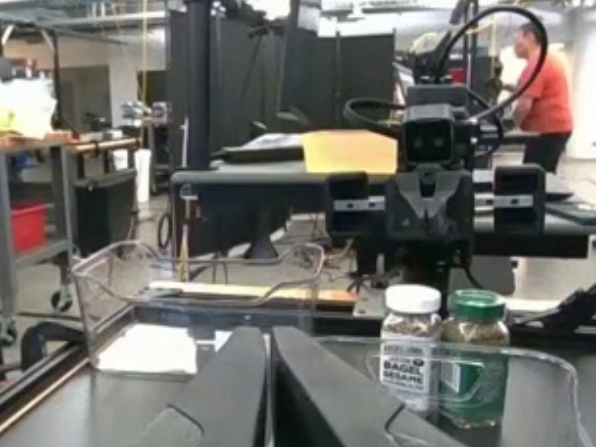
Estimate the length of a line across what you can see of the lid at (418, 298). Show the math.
True span: about 4.4 cm
Edge pixels: (385, 298), (440, 298)
Span in the image = 440 - 385 = 55 px
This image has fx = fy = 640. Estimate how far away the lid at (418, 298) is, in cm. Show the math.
Depth = focal length * true span / span in the image = 640 * 4.4 / 55 = 51.2 cm
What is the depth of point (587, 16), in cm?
392.0
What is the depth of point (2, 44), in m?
4.43
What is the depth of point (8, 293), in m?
3.05
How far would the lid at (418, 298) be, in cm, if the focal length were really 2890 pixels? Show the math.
Depth = focal length * true span / span in the image = 2890 * 4.4 / 55 = 231.2 cm
